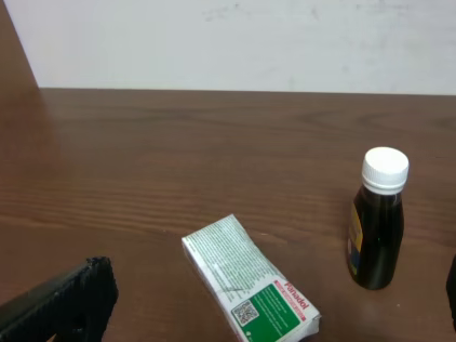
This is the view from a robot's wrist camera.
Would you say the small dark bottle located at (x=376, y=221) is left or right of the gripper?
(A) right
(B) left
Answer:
A
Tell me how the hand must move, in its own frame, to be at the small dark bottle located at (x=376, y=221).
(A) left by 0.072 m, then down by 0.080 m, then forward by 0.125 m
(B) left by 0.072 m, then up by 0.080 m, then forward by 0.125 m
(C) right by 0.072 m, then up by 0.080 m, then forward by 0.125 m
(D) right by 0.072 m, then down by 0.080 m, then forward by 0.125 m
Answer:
D
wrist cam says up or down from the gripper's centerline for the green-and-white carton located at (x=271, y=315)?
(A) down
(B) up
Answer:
A
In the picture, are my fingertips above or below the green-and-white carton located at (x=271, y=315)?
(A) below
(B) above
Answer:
B
